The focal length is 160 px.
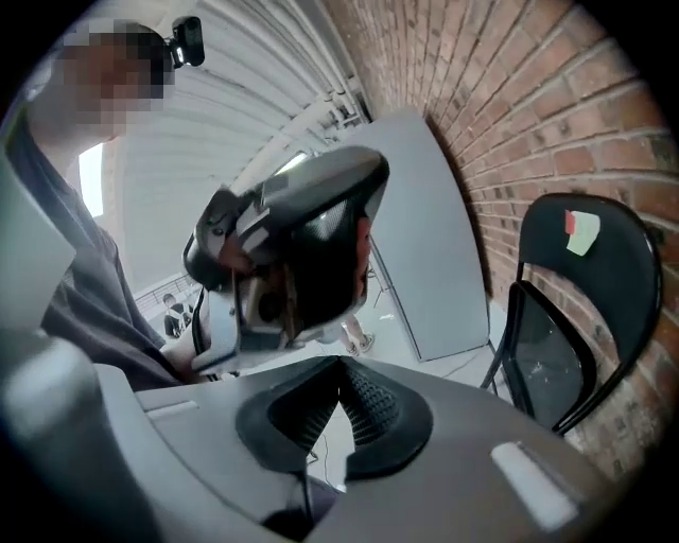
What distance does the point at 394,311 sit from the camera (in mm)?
904

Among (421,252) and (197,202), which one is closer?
(421,252)

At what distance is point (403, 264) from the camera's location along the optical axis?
31.11 inches

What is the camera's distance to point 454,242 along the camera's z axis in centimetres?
66.8

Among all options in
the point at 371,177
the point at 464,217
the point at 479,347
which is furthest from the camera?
the point at 479,347

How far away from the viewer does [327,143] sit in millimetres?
2588

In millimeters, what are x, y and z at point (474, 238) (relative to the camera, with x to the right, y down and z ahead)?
(652, -174, 637)

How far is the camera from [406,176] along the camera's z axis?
634 millimetres

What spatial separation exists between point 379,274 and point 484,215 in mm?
583

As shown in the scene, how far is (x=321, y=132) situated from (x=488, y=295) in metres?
3.112

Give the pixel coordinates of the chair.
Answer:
[578, 309]

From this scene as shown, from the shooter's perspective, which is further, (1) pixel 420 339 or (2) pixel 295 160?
(2) pixel 295 160

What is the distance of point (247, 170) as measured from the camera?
2.134 m

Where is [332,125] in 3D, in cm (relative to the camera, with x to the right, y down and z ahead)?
(-11.3, -236.2, 203.2)

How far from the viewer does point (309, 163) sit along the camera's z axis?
0.323 feet

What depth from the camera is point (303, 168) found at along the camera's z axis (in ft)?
0.322

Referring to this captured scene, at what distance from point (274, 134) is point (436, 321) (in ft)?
9.494

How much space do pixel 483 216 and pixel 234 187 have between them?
10.657ft
